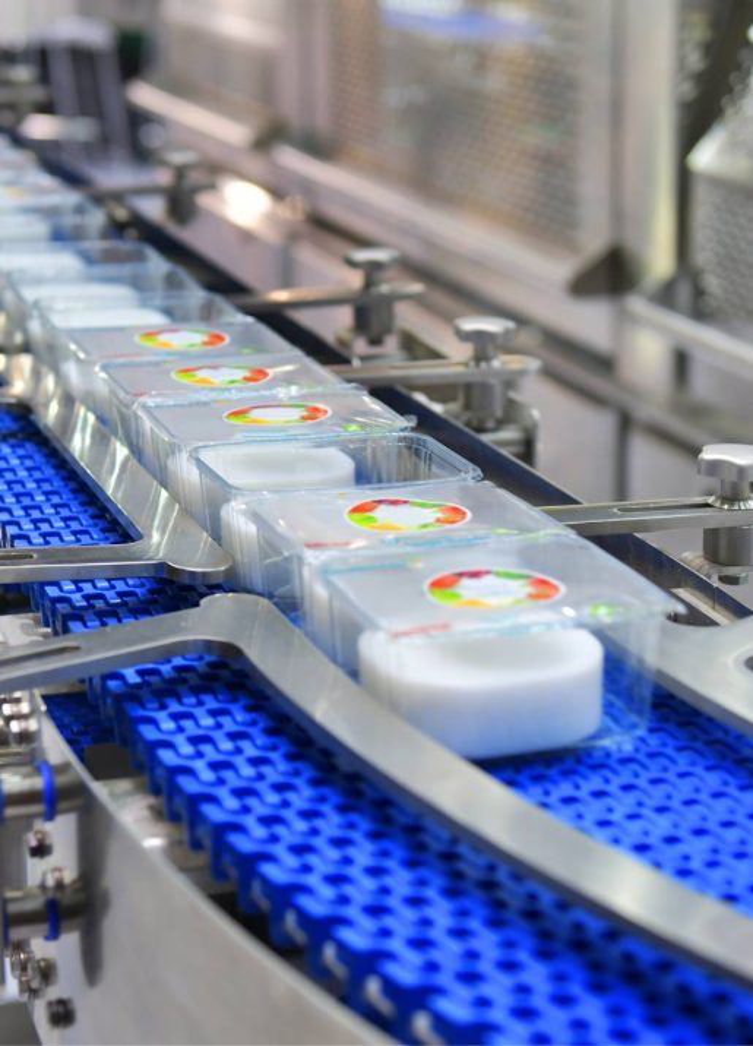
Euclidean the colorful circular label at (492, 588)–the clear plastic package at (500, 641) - 3.3 cm
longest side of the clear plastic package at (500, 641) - 13.5 cm
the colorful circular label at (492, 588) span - 5.8 cm
